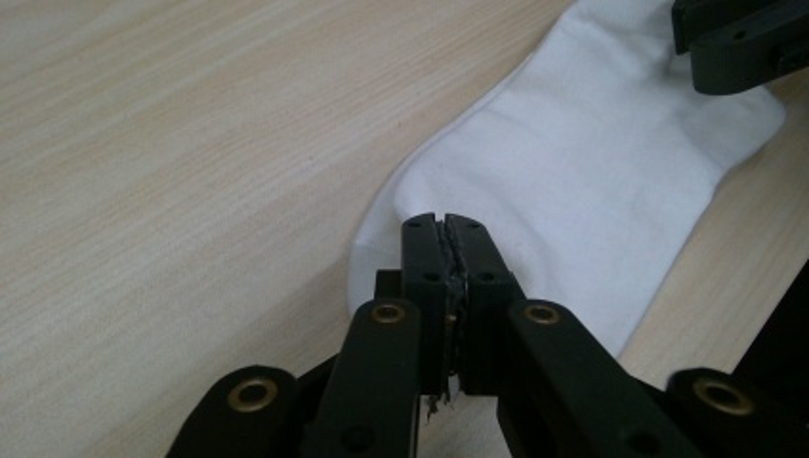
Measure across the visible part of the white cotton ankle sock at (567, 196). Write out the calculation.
True size ≈ 8.9 cm
Edges: (458, 118), (668, 268)
Size in the image = √((668 − 458)² + (268 − 118)²) = 258 px
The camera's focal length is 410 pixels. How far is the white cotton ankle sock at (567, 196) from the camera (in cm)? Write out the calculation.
Distance = focal length × true size / size in the image = 410 × 8.9 / 258 = 14.1 cm
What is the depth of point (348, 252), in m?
0.13
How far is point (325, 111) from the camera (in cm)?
14.6
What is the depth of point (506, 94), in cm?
15.6
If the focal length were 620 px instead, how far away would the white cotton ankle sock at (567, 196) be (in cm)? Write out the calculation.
Distance = focal length × true size / size in the image = 620 × 8.9 / 258 = 21.4 cm
